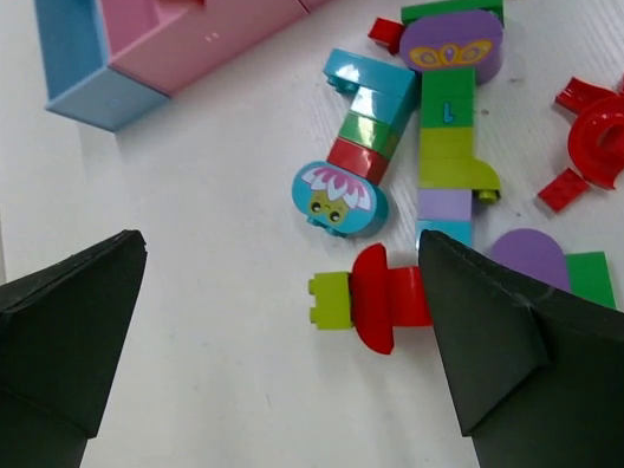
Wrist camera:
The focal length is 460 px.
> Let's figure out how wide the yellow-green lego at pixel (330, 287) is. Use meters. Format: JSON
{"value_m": 0.019}
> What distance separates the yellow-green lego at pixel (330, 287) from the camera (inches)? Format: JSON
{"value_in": 10.1}
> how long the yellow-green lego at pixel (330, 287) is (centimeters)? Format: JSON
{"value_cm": 3.0}
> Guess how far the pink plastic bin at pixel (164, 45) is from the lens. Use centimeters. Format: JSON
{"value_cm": 36.1}
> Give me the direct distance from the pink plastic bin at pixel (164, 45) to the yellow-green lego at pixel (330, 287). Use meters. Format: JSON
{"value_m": 0.232}
